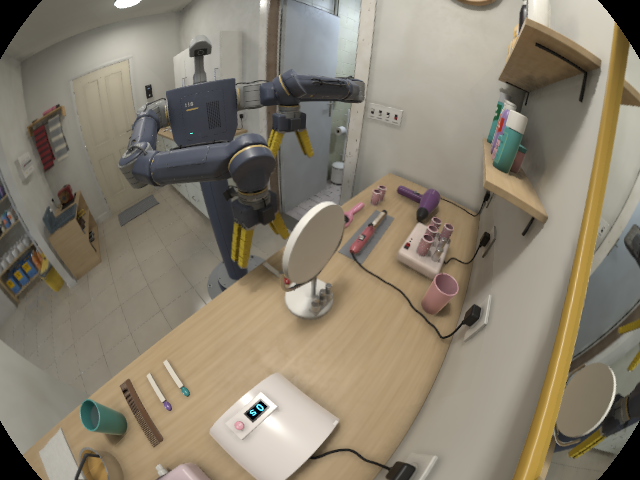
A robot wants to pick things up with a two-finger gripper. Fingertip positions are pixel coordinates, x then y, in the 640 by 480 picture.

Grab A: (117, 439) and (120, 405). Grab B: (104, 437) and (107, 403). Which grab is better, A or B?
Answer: B

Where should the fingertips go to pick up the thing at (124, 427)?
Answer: [[106, 401], [108, 437]]

